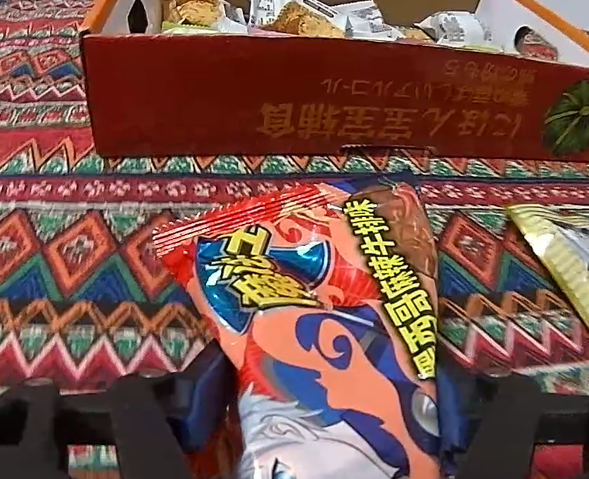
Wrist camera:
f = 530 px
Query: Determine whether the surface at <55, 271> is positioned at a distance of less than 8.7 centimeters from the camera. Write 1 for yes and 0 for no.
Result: 0
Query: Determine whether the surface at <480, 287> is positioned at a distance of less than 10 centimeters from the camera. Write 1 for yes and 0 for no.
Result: 0
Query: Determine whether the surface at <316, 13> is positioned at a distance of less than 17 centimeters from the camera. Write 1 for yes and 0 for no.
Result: 0
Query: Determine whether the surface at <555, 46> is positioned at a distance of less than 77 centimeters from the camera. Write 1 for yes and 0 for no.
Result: 1
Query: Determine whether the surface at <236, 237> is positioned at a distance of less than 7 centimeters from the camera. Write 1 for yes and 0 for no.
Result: 0
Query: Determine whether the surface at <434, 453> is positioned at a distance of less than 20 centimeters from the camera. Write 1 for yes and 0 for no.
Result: 1
